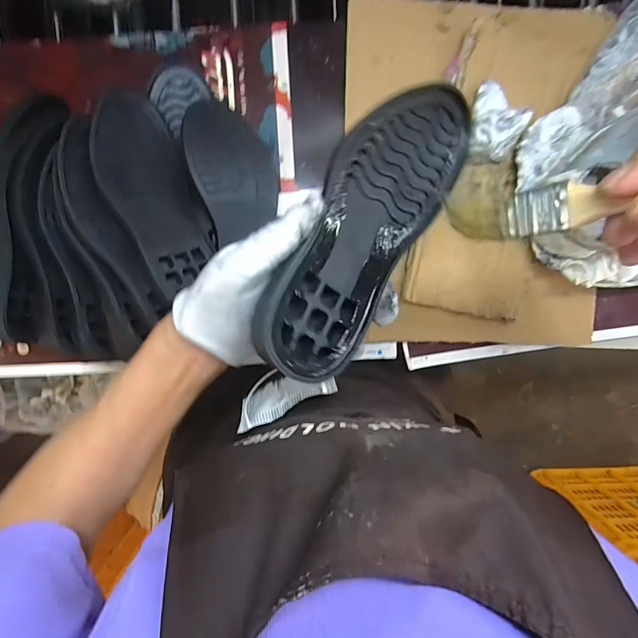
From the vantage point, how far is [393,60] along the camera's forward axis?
0.35 m

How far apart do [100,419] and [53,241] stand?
0.575ft

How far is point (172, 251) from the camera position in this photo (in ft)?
1.05

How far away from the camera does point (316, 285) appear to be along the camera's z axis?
20.7 cm

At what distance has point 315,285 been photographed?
207 mm

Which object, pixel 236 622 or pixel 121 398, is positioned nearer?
pixel 236 622

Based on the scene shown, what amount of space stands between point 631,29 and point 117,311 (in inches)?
20.07

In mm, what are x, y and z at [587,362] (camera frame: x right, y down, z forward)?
(818, 132, 1160)

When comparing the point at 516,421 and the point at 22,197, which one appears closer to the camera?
the point at 22,197

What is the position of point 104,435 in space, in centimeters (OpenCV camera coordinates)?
(-14.0, 7.6, 24.8)

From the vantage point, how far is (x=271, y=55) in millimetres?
369

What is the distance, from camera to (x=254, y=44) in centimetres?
36.9

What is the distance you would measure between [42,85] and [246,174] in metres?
0.21

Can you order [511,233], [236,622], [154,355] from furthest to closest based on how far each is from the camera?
[154,355] → [511,233] → [236,622]

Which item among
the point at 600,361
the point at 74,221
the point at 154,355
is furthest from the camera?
the point at 600,361

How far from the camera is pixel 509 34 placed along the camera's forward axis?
1.158 ft

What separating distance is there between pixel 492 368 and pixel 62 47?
1236mm

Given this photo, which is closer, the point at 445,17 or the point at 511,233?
the point at 511,233

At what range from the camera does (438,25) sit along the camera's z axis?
1.160 ft

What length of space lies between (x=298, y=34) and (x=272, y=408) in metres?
0.35

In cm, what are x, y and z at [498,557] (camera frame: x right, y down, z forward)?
(8.1, 10.7, 17.2)

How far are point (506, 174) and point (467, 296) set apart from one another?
0.398ft

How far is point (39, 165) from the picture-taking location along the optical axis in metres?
0.32
